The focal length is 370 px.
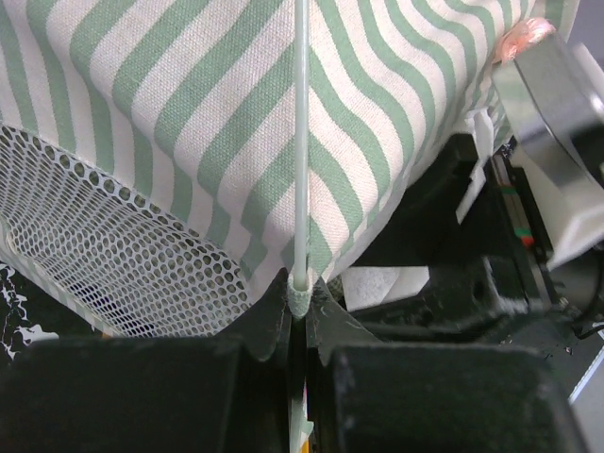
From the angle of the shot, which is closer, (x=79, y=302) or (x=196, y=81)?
(x=196, y=81)

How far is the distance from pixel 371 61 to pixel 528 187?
9.1cm

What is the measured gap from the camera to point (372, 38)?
0.130 meters

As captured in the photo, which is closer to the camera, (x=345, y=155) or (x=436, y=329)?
(x=345, y=155)

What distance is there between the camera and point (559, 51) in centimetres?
11.7

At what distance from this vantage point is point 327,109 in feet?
0.376

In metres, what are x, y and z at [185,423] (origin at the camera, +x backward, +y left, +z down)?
(-0.030, 0.010, 0.016)

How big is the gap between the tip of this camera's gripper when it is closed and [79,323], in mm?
310

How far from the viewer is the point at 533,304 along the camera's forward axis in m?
0.134

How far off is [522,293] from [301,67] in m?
0.114

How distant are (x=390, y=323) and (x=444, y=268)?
5.7 centimetres

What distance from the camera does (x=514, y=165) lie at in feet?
0.559

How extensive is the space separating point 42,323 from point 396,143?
1.242ft

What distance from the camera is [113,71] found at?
4.73 inches

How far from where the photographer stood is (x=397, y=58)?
136 mm

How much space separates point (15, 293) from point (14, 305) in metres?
0.011

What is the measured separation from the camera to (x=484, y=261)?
146mm

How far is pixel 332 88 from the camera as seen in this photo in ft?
0.380

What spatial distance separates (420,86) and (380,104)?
2.5 cm

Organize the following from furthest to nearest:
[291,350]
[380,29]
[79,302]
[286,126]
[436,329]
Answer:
[79,302] > [436,329] > [380,29] > [286,126] > [291,350]

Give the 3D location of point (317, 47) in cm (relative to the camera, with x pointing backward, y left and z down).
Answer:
(-11.2, -0.4, -5.6)

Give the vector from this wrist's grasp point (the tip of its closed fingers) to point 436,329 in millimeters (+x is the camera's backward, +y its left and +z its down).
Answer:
(-16, -62, 26)

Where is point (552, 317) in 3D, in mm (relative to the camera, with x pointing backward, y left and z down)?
(-145, -99, 35)

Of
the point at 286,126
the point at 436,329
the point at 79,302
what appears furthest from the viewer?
the point at 79,302

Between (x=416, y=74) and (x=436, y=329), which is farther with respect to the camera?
(x=436, y=329)

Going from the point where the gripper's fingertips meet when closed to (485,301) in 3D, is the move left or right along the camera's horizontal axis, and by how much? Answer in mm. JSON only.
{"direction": "right", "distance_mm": 73}

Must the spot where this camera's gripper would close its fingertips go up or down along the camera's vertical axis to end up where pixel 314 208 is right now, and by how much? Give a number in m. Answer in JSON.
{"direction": "up", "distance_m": 0.026}
